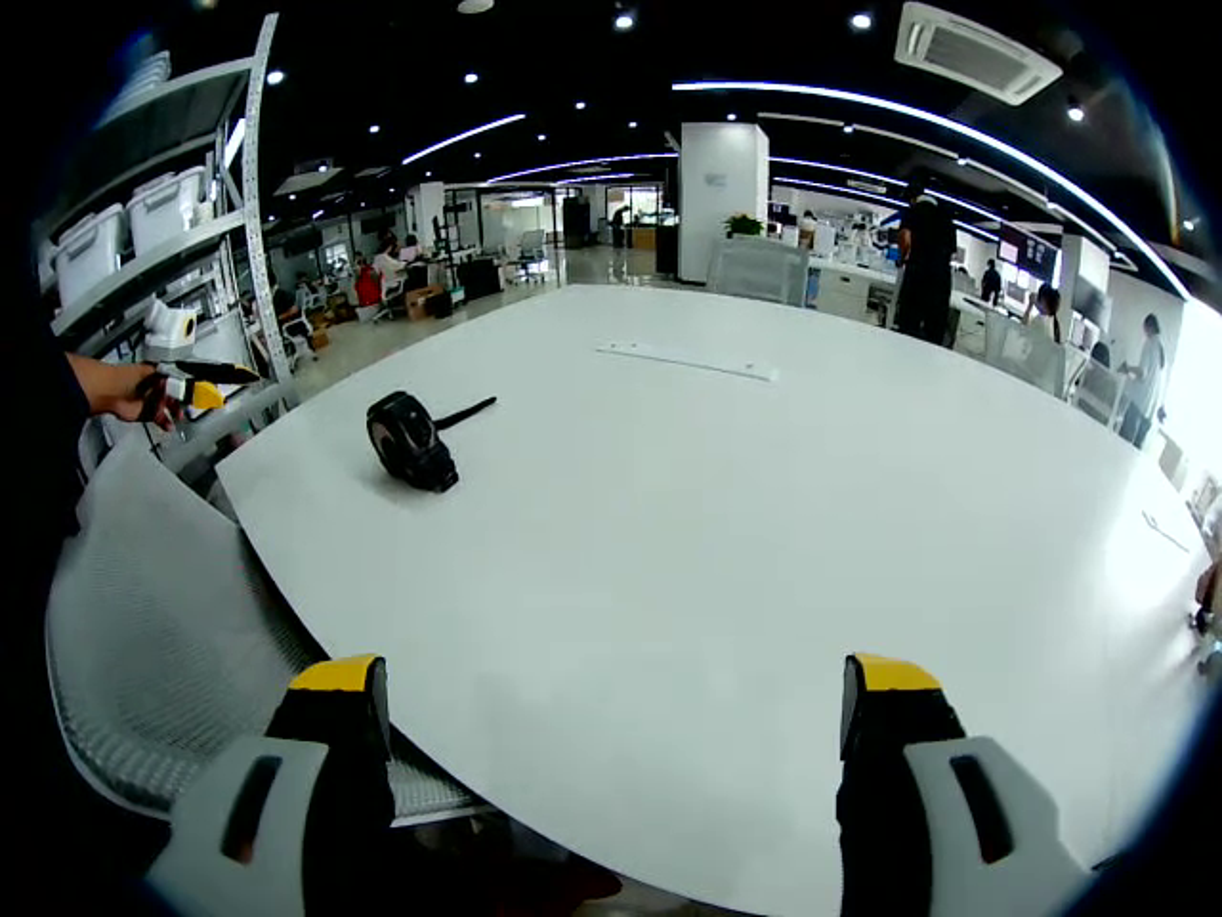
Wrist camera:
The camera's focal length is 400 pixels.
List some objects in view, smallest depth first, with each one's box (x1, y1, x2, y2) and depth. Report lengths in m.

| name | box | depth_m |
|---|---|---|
| black tape measure | [367, 392, 496, 493] | 0.328 |
| white ruler | [596, 342, 779, 382] | 0.574 |
| gray mesh chair | [708, 237, 810, 308] | 1.459 |
| green potted plant | [724, 214, 764, 237] | 2.979 |
| gray mesh chair | [517, 229, 546, 283] | 5.146 |

